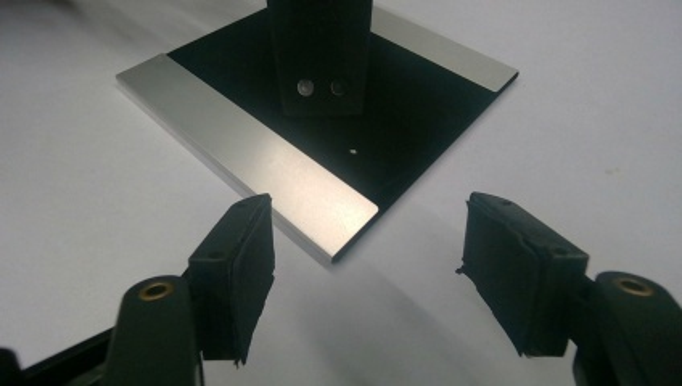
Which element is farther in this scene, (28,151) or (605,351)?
(28,151)

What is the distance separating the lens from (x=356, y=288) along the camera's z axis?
12.8 cm

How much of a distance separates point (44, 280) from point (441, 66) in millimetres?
214

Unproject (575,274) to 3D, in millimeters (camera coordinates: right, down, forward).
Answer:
(45, 15, 66)

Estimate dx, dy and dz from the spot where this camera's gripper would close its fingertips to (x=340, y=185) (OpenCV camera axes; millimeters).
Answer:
(-9, -10, 40)

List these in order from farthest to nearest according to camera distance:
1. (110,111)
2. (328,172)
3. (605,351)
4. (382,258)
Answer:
(110,111), (328,172), (382,258), (605,351)

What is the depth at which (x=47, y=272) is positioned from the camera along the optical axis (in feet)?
0.419

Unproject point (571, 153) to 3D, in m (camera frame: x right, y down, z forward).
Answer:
(0.115, -0.019, 0.172)

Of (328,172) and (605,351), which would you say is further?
(328,172)

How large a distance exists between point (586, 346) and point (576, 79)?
200mm

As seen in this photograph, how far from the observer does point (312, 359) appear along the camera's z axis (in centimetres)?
11.4

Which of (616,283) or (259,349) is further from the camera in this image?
(259,349)

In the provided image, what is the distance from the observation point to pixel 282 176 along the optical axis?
0.154 m

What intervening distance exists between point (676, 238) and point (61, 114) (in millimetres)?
289

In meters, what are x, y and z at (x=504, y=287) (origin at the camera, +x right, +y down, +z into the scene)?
(0.037, 0.021, 0.079)

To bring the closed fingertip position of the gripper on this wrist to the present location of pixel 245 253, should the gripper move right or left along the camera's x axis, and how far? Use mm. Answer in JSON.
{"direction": "left", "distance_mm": 28}

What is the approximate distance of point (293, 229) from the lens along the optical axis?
0.141 meters

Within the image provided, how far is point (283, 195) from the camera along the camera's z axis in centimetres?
14.8

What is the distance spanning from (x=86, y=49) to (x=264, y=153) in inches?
5.65

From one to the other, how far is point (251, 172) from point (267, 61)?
81mm

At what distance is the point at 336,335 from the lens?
0.389 feet

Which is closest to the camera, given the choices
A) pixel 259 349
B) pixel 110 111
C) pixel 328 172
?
pixel 259 349

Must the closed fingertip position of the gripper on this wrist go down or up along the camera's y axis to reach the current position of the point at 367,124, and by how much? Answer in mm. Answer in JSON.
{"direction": "up", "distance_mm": 40}

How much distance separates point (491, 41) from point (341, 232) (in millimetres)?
177

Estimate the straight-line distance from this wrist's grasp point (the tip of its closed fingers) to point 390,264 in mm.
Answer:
32

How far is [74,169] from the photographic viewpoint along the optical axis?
15.5 centimetres

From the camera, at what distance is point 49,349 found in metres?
0.113
